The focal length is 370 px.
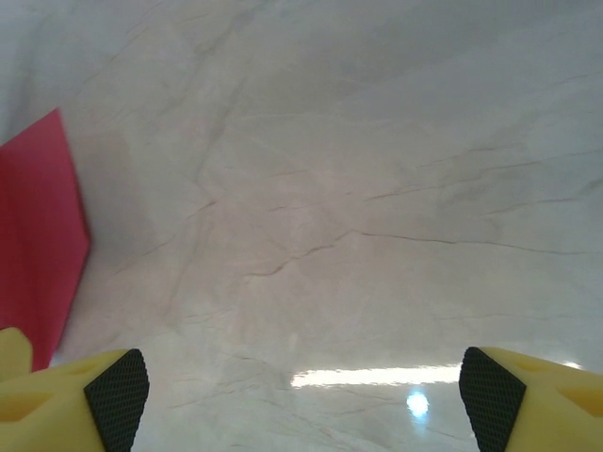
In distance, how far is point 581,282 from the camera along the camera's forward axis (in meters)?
0.139

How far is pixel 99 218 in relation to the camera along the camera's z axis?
25.6cm

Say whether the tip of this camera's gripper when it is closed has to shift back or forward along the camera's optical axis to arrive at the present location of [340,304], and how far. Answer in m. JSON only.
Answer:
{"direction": "forward", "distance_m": 0.091}

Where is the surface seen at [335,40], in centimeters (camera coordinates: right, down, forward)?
(1.8, -8.5, 16.7)

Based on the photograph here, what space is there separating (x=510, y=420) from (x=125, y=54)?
256 millimetres

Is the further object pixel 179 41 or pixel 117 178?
pixel 117 178

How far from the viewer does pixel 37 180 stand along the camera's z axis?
28.1cm

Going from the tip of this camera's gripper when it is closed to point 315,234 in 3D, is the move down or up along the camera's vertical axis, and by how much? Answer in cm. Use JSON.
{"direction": "up", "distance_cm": 3.1}

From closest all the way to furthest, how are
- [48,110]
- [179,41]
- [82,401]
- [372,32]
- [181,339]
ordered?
1. [82,401]
2. [372,32]
3. [179,41]
4. [181,339]
5. [48,110]

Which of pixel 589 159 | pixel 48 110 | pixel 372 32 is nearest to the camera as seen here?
pixel 589 159

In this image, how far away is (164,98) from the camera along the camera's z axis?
0.707 ft

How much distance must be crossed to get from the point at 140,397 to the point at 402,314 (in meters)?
0.118

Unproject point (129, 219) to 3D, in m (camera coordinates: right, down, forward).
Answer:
(-0.110, -0.005, 0.242)

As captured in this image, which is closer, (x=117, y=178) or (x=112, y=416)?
(x=112, y=416)

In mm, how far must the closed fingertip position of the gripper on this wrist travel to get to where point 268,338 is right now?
117

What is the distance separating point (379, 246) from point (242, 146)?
8.8 centimetres

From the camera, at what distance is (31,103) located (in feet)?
0.892

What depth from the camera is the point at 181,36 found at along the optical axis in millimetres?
204

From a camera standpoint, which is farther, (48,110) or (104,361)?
(48,110)

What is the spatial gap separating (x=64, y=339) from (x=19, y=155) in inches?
5.90

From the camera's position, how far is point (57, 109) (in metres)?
0.260

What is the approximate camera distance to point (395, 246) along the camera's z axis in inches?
6.61

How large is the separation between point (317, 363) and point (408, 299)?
6.1 centimetres

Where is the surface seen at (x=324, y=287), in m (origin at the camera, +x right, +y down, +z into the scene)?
(0.014, 0.030, 0.186)

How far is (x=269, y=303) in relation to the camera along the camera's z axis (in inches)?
7.96

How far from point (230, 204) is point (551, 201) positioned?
149 millimetres

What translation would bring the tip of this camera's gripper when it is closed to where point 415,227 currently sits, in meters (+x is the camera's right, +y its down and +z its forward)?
(0.051, -0.035, 0.070)
